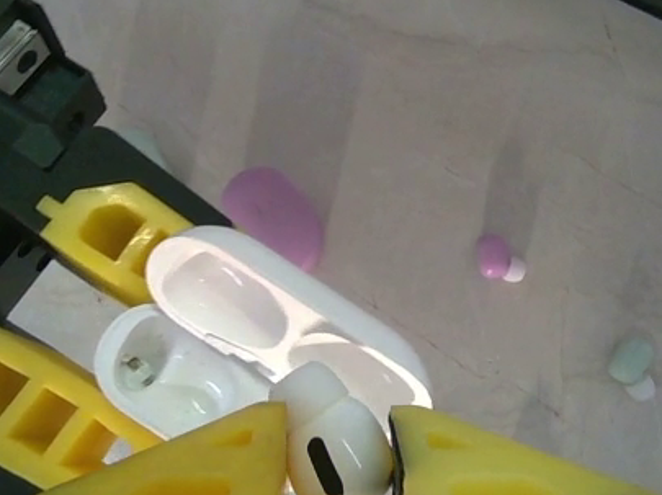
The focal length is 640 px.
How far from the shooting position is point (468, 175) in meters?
0.330

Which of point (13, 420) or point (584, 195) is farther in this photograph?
point (584, 195)

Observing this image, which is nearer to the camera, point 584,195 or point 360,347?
point 360,347

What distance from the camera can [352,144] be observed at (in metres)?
0.345

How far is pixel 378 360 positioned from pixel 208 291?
34 millimetres

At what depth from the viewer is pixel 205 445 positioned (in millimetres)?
79

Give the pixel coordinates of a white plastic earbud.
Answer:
(340, 450)

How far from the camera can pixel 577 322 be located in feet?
1.002

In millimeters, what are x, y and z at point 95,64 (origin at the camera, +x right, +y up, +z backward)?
(-144, 112, -384)

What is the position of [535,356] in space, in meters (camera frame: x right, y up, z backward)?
(0.096, -0.051, -0.305)

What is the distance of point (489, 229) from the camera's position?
322 millimetres

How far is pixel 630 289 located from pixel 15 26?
278 millimetres

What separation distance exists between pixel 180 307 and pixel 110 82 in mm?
298

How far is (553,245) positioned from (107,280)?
243 mm

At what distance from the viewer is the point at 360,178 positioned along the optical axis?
1.113 feet

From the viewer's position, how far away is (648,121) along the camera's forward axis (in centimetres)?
32.2

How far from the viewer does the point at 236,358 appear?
0.412ft

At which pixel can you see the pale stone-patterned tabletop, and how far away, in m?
[500,33], 0.346 m

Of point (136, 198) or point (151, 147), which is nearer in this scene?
point (136, 198)

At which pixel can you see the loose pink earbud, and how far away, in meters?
[492, 257], 0.307 meters
